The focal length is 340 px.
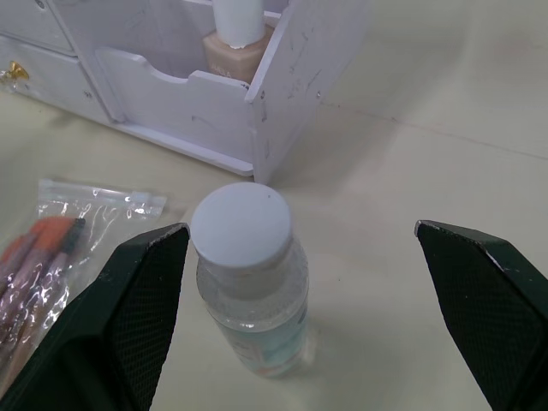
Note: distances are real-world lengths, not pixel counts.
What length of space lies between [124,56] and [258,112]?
9.0 centimetres

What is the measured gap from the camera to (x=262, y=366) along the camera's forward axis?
140 mm

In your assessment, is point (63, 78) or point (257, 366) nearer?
point (257, 366)

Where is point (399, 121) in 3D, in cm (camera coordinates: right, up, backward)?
(9.7, 6.2, -26.0)

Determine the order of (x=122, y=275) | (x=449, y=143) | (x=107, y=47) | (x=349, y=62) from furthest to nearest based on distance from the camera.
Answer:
1. (x=349, y=62)
2. (x=449, y=143)
3. (x=107, y=47)
4. (x=122, y=275)

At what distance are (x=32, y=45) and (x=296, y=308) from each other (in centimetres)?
23.6

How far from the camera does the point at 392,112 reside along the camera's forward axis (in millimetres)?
265

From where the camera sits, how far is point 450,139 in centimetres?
24.7

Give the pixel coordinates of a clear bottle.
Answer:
(249, 273)

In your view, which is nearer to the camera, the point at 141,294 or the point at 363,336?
the point at 141,294

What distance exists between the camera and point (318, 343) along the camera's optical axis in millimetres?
165

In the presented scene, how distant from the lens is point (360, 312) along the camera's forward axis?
0.17 m

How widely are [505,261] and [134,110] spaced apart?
9.05 inches

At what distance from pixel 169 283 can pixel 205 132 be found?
5.72 inches

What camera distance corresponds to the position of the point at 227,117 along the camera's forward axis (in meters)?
0.19

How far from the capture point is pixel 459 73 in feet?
0.96

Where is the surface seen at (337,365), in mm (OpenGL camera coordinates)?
(30, -77, -159)

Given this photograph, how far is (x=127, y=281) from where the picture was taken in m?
0.06
